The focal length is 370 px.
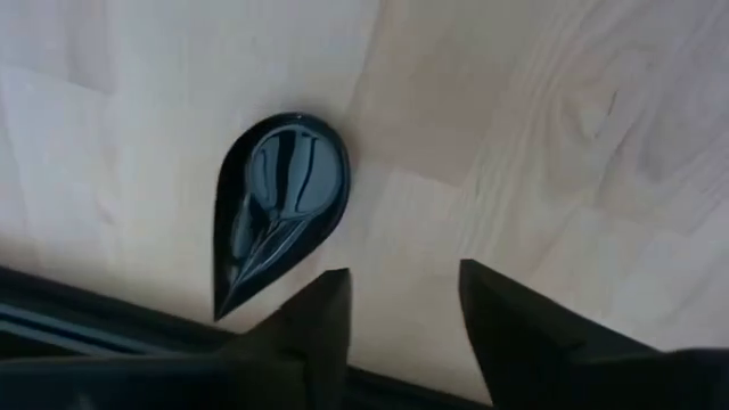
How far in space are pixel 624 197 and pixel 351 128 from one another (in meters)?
0.12

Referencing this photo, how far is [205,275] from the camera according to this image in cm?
18.9

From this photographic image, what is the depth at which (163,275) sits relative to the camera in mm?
191

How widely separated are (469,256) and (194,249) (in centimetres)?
13.4

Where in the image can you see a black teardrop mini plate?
[279,205]

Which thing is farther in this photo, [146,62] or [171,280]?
[171,280]

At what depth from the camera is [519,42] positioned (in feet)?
0.41

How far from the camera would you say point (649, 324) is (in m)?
0.18

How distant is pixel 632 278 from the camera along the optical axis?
170 mm

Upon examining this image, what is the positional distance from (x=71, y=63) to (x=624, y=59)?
0.20m

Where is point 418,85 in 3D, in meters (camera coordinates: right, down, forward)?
(0.018, -0.045, 0.133)

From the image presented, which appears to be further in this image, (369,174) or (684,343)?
(684,343)

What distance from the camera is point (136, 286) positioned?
0.646ft

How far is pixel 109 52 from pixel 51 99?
0.04 m

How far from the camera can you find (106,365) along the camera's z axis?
36 millimetres

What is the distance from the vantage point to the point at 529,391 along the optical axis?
68mm

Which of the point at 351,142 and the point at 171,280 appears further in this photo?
the point at 171,280

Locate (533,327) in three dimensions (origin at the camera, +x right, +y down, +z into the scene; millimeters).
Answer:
(30, 21, 66)
